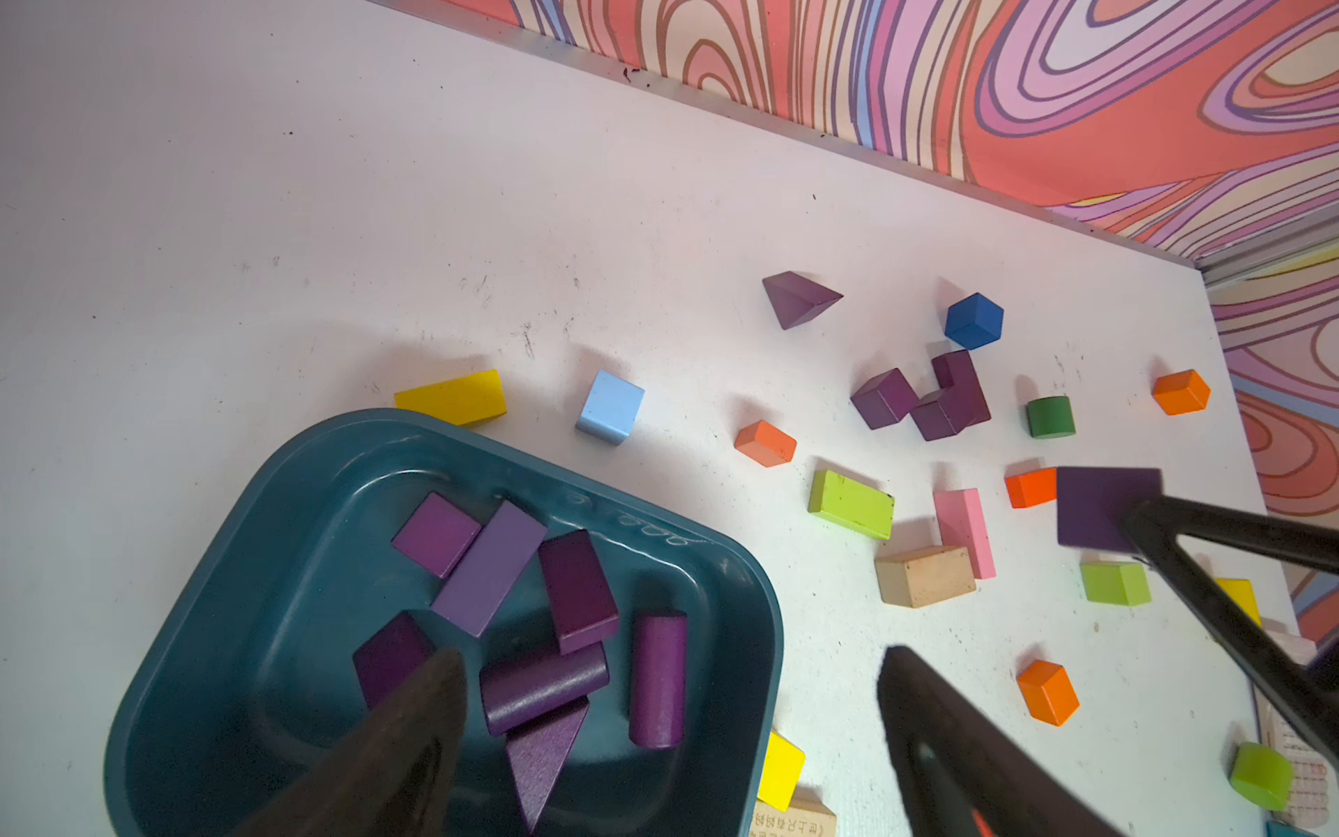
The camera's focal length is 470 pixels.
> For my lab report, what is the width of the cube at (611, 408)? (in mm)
29 mm.
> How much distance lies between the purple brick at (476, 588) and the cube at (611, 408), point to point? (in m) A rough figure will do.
0.11 m.
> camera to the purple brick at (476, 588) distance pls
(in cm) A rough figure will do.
24 cm.
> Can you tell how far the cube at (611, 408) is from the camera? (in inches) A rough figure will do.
11 in.
